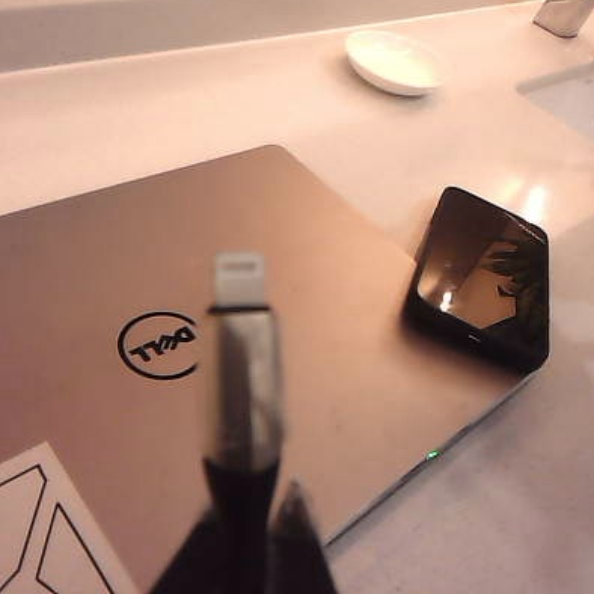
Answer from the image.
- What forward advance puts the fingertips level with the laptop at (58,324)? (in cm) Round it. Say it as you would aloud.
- Nineteen centimetres.
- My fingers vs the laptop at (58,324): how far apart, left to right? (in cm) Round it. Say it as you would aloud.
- Left: eleven centimetres.
